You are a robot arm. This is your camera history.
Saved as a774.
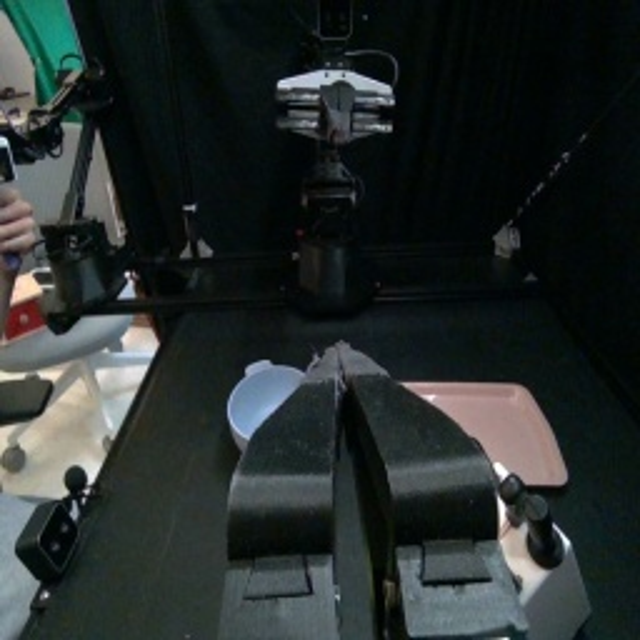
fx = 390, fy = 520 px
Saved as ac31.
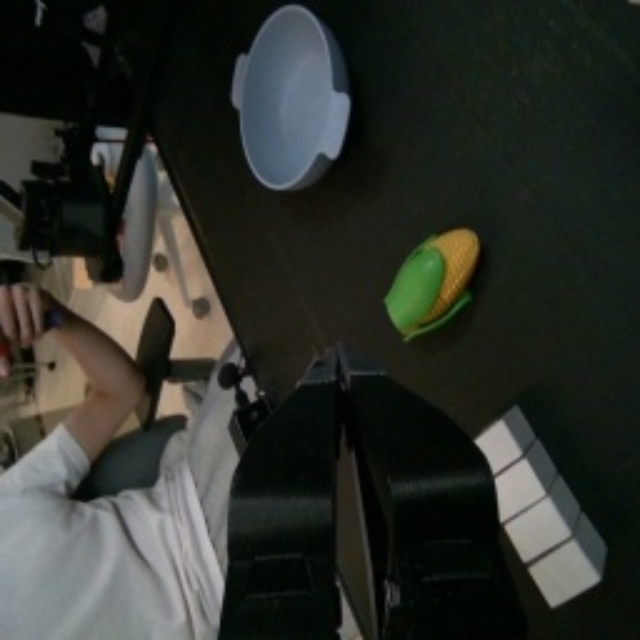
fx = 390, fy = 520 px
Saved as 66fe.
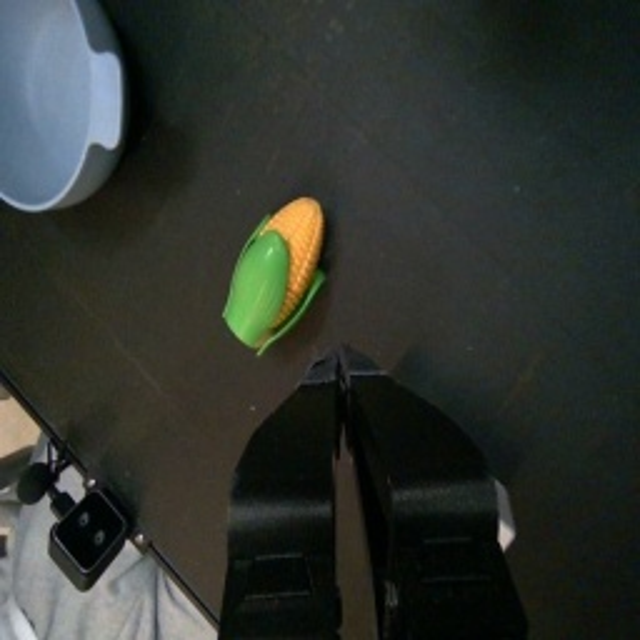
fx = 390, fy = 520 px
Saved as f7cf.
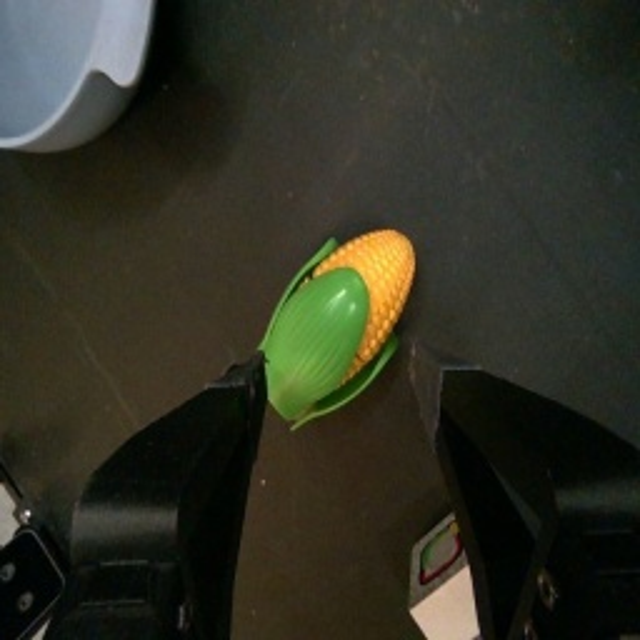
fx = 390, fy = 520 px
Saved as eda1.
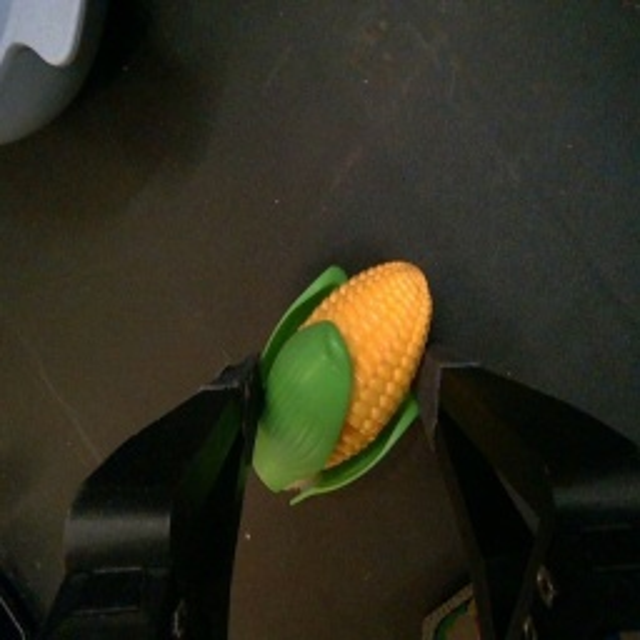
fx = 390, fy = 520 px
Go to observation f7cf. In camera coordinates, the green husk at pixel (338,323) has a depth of 16.3 cm.
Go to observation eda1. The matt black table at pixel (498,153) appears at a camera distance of 14.7 cm.
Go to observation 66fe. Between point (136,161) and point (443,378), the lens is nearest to point (443,378).
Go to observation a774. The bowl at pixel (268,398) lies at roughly 58.8 cm from the camera.
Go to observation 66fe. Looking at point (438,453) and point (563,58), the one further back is point (563,58).
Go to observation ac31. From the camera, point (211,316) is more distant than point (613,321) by 131.9 cm.
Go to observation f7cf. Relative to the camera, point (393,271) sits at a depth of 17.6 cm.
